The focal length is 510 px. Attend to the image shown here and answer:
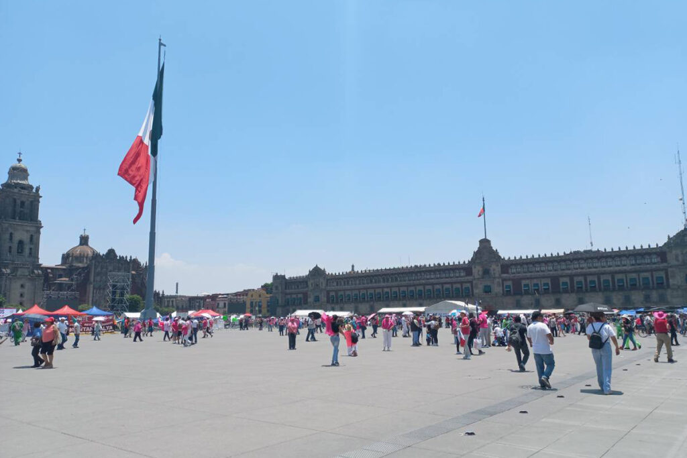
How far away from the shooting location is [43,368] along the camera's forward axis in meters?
14.7

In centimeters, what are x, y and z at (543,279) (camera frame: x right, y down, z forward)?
(3052, 780, 7756)

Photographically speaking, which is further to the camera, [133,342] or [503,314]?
[503,314]

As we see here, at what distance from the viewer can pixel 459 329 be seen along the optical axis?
60.6 ft

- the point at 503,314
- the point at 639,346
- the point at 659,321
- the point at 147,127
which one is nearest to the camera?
the point at 659,321

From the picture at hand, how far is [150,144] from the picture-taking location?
92.3ft

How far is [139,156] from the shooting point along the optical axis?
26.4 meters

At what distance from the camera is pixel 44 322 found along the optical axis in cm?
1480

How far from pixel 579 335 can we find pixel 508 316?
11.5 meters

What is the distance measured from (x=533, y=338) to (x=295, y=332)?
1347 centimetres

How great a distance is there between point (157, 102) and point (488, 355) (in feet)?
73.6

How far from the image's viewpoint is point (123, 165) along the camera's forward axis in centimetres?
2580

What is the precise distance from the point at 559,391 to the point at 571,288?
72023 millimetres

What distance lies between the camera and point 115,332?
152ft

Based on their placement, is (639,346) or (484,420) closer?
(484,420)

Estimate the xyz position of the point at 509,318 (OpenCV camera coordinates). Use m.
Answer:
(13.84, 7.44, 42.28)

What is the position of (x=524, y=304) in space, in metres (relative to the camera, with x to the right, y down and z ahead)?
(27.92, 11.60, 78.31)

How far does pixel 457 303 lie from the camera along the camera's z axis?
47906 millimetres

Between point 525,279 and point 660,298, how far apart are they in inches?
706

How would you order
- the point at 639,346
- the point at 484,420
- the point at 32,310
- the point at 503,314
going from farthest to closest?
1. the point at 503,314
2. the point at 32,310
3. the point at 639,346
4. the point at 484,420

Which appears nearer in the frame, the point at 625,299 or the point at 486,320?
the point at 486,320

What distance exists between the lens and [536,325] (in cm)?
1020

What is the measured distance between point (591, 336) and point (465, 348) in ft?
25.8
